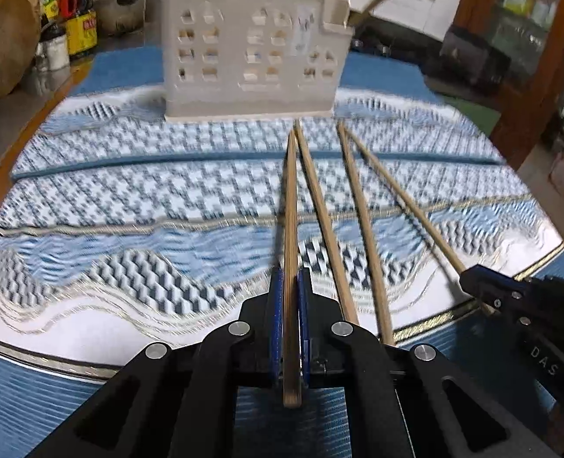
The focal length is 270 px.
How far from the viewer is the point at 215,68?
0.211 metres

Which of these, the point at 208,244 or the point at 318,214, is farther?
the point at 318,214

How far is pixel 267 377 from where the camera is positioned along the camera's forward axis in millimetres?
65

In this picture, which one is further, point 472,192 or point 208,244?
point 472,192

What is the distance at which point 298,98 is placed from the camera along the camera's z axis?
26.2cm

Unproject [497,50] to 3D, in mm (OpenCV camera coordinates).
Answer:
(856, -690, 620)

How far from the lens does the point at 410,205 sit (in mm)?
214

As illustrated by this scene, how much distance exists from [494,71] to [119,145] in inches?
50.28

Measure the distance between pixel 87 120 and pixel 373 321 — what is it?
1.125 feet

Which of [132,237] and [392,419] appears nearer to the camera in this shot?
[392,419]

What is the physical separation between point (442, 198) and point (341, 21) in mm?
224

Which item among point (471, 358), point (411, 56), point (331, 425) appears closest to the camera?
point (331, 425)

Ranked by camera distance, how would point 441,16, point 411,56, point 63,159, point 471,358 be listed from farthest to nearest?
point 441,16 > point 411,56 > point 63,159 > point 471,358

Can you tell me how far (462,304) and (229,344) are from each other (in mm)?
179

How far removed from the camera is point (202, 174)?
0.207 m

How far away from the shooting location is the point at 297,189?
211mm

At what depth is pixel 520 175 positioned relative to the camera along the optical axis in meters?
1.065

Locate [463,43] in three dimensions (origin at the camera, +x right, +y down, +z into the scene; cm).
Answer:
(75.2, -75.4, 72.3)

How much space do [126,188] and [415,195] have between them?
0.832 feet

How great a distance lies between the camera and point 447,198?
23.6 centimetres

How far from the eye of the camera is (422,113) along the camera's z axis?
35.9 centimetres

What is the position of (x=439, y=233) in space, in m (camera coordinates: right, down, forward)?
(0.129, 0.006, 0.196)

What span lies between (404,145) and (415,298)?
191mm
